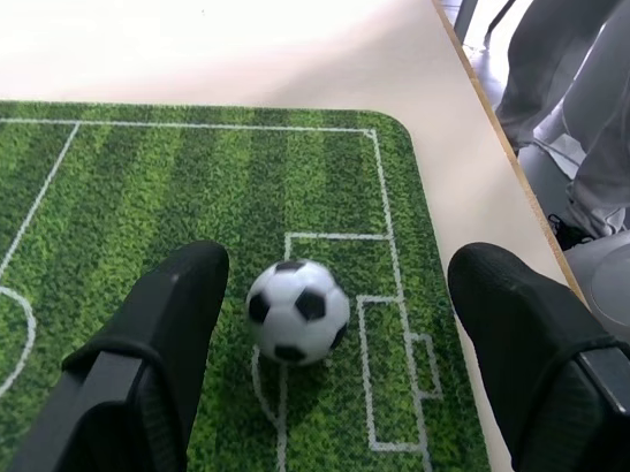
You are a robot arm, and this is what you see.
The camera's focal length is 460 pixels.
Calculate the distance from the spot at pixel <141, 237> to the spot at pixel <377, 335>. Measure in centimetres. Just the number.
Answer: 7.5
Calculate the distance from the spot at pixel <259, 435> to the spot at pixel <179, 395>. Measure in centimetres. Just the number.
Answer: 3.4
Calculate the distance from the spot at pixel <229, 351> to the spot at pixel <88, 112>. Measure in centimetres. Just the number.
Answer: 12.4
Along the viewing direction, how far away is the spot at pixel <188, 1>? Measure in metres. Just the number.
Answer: 0.259
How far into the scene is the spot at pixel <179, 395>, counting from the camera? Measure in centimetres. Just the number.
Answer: 7.0
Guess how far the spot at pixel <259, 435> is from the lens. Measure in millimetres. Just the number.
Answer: 97
